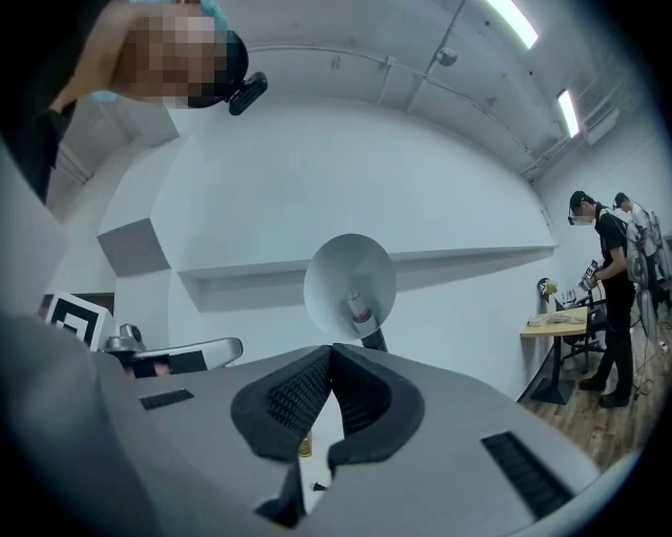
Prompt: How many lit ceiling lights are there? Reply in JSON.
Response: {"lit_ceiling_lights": 2}

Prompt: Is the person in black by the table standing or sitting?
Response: The person in black by the table is standing.

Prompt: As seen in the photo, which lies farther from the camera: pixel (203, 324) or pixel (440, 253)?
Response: pixel (440, 253)

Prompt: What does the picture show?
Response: A fisheye view past dark gripper jaws shows a white cone-shaped lamp shade in a white-walled room, with a person leaning in at the upper left and others standing by a table at the right.

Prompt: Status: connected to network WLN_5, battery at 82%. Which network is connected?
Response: The connected network is WLN_5.

